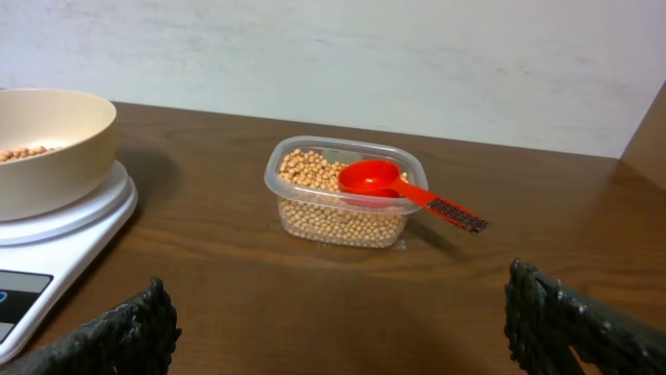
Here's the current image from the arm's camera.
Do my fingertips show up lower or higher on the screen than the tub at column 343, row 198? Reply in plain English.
The fingertips are lower in the photo.

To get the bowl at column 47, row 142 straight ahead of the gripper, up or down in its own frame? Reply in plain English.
For pointing at the bowl at column 47, row 142, the required vertical shift in the gripper frame is down.

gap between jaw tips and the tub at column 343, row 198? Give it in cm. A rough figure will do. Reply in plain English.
The tub at column 343, row 198 is located 21 cm from the end effector's fingertips.

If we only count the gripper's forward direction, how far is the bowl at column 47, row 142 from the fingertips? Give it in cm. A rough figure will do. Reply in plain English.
Along the tool axis, the bowl at column 47, row 142 sits beyond the tool tip by 27 cm.

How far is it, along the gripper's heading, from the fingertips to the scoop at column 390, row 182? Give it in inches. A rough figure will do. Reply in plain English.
Depth-wise, along the approach, the scoop at column 390, row 182 lies in front of the fingers by 9 in.

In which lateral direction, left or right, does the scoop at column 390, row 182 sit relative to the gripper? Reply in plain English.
To line up with the scoop at column 390, row 182, the gripper must shift right.

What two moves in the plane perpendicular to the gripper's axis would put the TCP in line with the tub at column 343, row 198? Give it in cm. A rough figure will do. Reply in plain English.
The in-plane displacement from the gripper axis to the tub at column 343, row 198 amounts to 1 cm to the right and 6 cm down.

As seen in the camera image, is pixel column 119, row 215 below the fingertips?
Nope.

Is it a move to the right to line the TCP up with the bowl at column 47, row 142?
nope

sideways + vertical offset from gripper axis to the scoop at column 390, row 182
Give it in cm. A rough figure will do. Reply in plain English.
In the tool frame, pointing the fingers straight at the scoop at column 390, row 182 calls for a shift of 6 cm to the right and 6 cm down.

